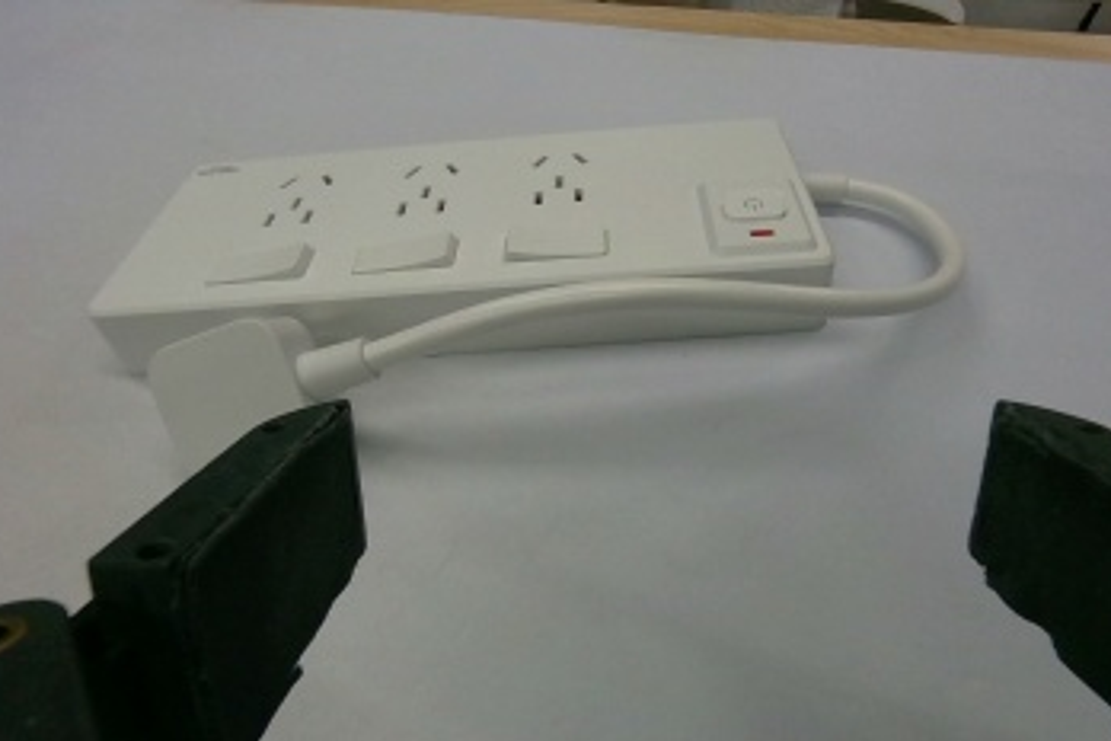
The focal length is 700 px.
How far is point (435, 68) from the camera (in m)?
0.363
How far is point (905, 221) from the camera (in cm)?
23.6
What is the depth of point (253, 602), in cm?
6.8
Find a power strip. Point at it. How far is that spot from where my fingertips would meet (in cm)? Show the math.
Where the fingertips would meet: at (657, 423), depth ~ 11.2 cm
Power strip: at (365, 241), depth ~ 21.0 cm
Ahead = object depth - fingertip depth = 21.0 - 11.2 = 9.8 cm
Right of the fingertips ~ -8.0 cm
Down from the fingertips ~ -4.9 cm
Distance = sqrt(ahead**2 + right**2 + down**2) = sqrt(9.8**2 + (-8.0)**2 + (-4.9)**2) = 13.6 cm
